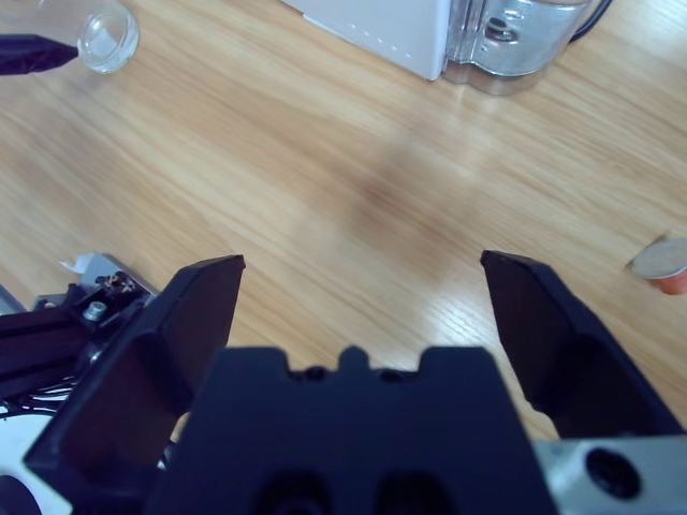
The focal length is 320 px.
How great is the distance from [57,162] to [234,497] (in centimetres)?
41.2

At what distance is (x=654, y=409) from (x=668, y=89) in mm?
273

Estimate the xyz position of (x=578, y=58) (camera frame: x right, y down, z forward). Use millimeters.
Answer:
(160, -153, 222)

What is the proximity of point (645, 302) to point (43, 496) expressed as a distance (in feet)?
1.942

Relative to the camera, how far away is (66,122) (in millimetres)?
307

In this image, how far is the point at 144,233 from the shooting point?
0.290 m

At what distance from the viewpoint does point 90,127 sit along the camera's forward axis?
0.301 metres

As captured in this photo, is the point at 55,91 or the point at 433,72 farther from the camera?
the point at 55,91

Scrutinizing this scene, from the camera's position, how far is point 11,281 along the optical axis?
32.4 cm

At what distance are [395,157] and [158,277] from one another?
233 mm

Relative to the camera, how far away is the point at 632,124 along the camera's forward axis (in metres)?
0.216

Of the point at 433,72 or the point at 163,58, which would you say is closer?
the point at 433,72

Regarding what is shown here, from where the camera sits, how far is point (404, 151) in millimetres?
246

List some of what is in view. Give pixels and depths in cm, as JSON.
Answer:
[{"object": "orange capsule", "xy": [666, 263], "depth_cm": 21.0}]

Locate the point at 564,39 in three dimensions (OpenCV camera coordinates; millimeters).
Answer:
(125, -139, 185)

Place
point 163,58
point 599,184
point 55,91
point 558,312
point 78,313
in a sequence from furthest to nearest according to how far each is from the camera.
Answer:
point 55,91
point 163,58
point 78,313
point 599,184
point 558,312

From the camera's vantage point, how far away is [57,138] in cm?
30.9

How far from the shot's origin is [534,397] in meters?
0.086
